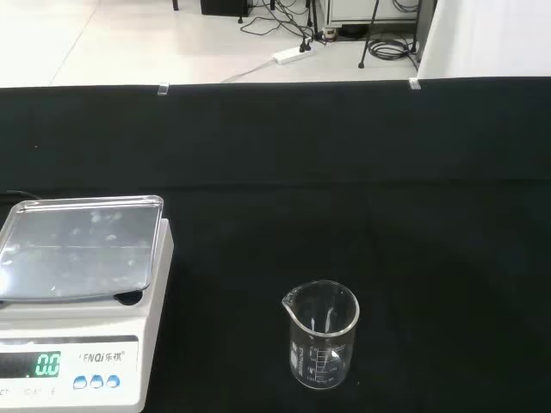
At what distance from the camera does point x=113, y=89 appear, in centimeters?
around 101.1 centimeters
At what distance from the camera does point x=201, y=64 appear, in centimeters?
around 261.9 centimeters
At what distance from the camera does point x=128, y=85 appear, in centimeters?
around 102.4 centimeters
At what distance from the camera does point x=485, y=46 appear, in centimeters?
around 153.4 centimeters
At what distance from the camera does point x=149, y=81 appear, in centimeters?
around 248.5 centimeters
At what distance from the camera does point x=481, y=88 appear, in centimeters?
around 102.1 centimeters
